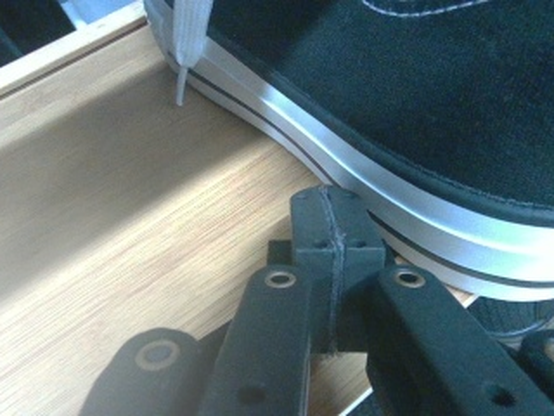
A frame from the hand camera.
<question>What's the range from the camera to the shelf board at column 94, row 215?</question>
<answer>Roughly 14.0 cm from the viewpoint.</answer>
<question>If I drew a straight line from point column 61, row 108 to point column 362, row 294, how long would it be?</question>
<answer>Best guess: 17.1 cm.</answer>
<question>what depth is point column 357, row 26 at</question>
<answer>About 9.8 cm.</answer>
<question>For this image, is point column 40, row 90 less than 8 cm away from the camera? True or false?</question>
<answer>False</answer>
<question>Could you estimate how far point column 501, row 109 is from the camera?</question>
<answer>It's 8.3 cm away.</answer>
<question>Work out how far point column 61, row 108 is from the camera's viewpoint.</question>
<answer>I'd estimate 18.1 cm.</answer>
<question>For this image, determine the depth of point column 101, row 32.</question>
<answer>I'd say 20.5 cm.</answer>
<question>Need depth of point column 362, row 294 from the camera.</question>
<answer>I'd say 7.9 cm.</answer>
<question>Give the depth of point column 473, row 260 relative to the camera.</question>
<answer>Estimated at 8.2 cm.</answer>
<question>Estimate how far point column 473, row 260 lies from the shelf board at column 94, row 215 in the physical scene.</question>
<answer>Close to 12.6 cm.</answer>
